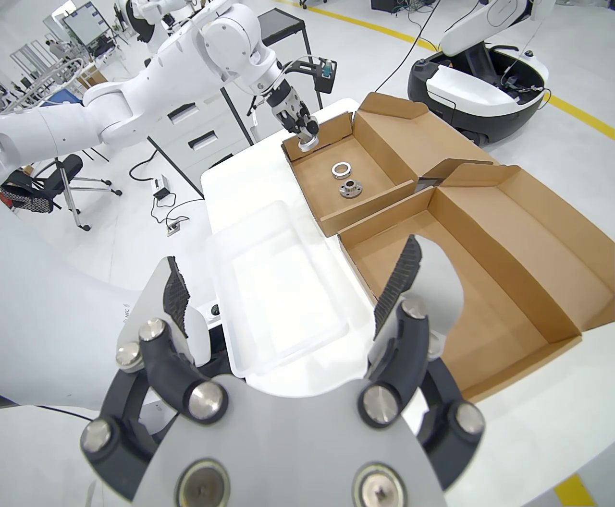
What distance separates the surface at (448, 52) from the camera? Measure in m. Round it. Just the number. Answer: 1.2
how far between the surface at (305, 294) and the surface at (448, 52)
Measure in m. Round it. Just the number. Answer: 1.7
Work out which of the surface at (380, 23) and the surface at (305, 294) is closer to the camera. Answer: surface at (305, 294)
